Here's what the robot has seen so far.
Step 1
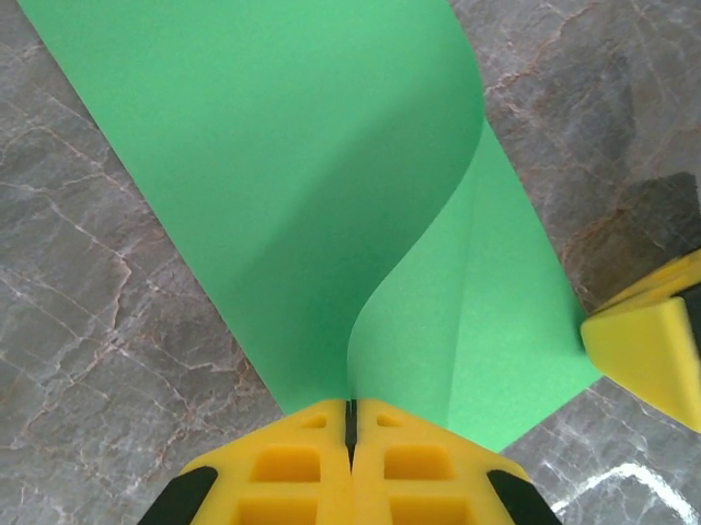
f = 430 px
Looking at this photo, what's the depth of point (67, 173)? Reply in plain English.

I'd estimate 107 millimetres.

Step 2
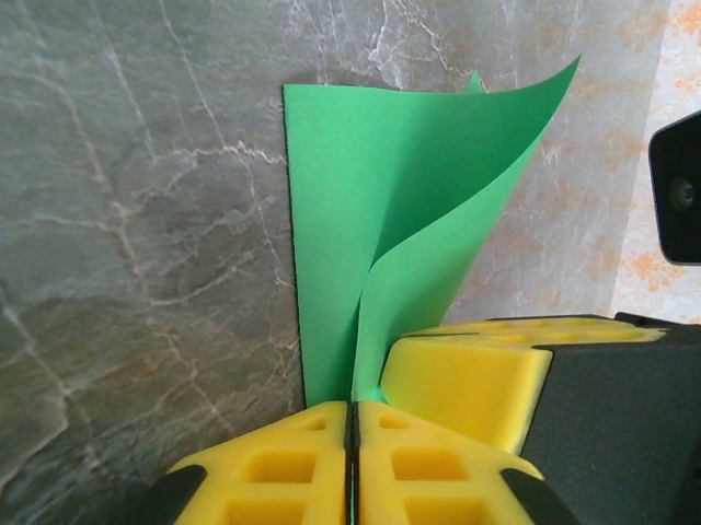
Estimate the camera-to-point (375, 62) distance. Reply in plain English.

Looks like 89 millimetres.

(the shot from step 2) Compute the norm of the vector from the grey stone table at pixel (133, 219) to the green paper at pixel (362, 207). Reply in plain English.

Approximately 46 millimetres.

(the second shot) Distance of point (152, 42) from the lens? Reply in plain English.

54 millimetres, roughly.

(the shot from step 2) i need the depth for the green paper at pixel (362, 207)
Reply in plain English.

The depth is 89 millimetres.

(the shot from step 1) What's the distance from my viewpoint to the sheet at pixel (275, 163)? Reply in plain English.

Roughly 117 millimetres.

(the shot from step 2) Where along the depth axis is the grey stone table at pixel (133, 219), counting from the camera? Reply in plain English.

Roughly 57 millimetres from the viewpoint.

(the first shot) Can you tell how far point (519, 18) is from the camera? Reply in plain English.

128 millimetres, roughly.

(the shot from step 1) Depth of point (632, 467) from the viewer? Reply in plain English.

About 146 millimetres.

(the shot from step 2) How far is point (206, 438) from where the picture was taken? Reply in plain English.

72 millimetres, roughly.

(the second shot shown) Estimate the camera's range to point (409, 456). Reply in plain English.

The camera is 70 millimetres from point (409, 456).

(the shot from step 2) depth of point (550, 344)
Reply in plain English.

Estimated at 91 millimetres.

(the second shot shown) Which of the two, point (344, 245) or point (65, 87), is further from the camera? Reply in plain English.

Point (344, 245), it's more distant.

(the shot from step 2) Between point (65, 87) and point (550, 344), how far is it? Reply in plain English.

94 millimetres or so.

